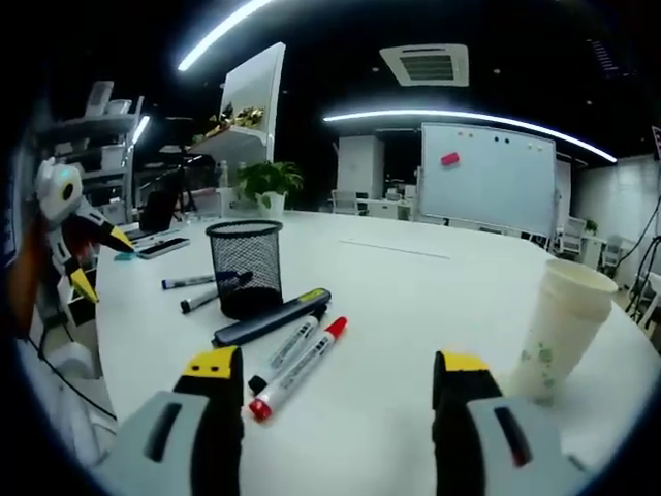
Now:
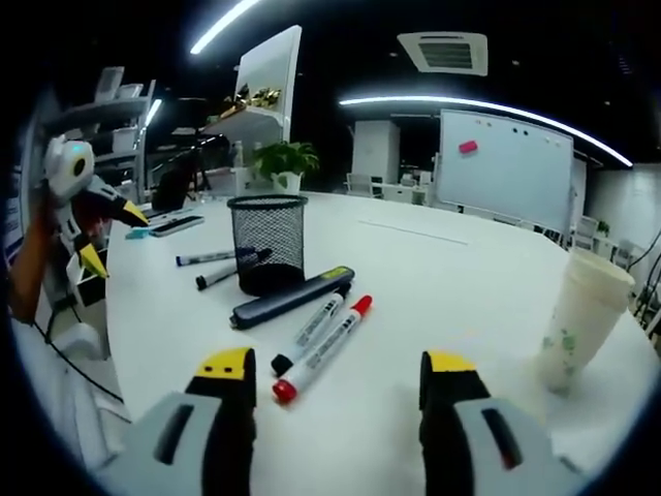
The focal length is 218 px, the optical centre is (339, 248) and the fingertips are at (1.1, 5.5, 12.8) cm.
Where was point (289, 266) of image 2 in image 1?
[269, 288]
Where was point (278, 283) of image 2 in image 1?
[257, 307]
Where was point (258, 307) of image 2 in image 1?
[237, 330]
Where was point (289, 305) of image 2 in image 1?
[267, 328]
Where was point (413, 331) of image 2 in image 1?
[390, 347]
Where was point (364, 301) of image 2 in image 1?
[338, 322]
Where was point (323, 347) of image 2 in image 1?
[296, 369]
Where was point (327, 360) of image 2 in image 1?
[300, 380]
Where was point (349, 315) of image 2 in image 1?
[322, 337]
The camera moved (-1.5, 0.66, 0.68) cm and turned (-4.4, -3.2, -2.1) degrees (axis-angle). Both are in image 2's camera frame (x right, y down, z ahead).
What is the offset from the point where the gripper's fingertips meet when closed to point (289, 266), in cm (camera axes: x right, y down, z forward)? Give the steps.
In image 1: (269, 288)
Lens distortion: too large to triangulate
Depth by eye ≈ 21.9 cm
Right of the camera = (x - centre x) × depth / focal length = (289 - 339) × 21.9 / 218 = -5.0 cm
Down from the camera = (y - centre y) × depth / focal length = (266 - 248) × 21.9 / 218 = 1.8 cm
From the fingertips = (right, down, depth) - fingertips = (-5.0, 1.8, 21.9) - (1.1, 5.5, 12.8) = (-6.1, -3.7, 9.1) cm
Between the fingers? no
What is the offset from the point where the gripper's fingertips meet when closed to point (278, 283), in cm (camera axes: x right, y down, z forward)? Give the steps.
In image 1: (257, 307)
Lens distortion: small
With the camera's turn undone = (257, 307) rotated by (4.4, 3.2, 2.1) degrees = (270, 286)
Parallax in x = 270 - 278 = -8 px, too small to triangulate
Depth by eye ≈ 21.8 cm
Right of the camera ≈ -6.4 cm
Down from the camera ≈ 3.7 cm
From the fingertips = (right, down, depth) - fingertips = (-6.4, 3.7, 21.8) - (1.1, 5.5, 12.8) = (-7.5, -1.8, 9.0) cm
Between the fingers? no
